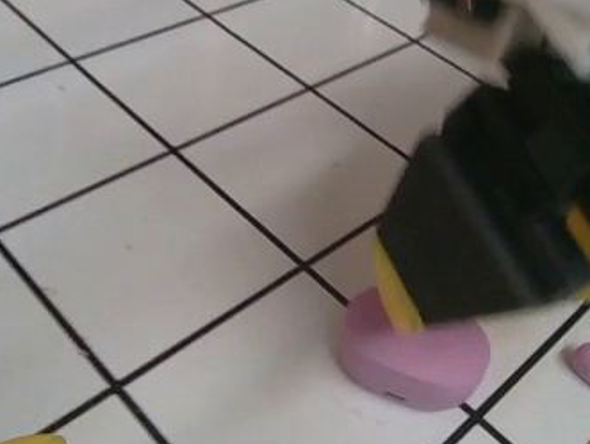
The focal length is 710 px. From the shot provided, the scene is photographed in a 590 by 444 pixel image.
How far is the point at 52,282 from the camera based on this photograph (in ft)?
0.993

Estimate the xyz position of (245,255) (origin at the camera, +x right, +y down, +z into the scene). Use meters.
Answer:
(-0.023, 0.015, 0.325)

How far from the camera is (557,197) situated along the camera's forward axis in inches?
7.18

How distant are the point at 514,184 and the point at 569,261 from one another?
2.5cm

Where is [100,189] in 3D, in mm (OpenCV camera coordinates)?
(-94, -16, 345)

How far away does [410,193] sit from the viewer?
211mm

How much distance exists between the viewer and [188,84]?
0.413 m

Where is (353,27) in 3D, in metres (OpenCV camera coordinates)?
(0.041, -0.133, 0.481)

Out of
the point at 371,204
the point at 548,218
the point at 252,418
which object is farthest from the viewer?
the point at 371,204

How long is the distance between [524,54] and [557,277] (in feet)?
0.201

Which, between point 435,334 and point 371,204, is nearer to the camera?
point 435,334

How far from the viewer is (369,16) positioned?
494mm

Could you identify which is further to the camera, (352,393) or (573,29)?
(352,393)

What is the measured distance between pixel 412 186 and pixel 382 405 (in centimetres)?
10.7

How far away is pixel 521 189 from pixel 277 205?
174 mm

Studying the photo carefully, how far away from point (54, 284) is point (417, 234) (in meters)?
0.168

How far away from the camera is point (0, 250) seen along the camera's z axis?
1.024 feet

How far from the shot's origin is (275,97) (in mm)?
414

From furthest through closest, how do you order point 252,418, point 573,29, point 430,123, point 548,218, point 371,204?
point 430,123
point 371,204
point 252,418
point 573,29
point 548,218

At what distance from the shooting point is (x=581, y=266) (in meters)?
0.188

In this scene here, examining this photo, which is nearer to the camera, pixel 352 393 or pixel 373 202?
pixel 352 393

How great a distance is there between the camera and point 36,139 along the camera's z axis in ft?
1.196
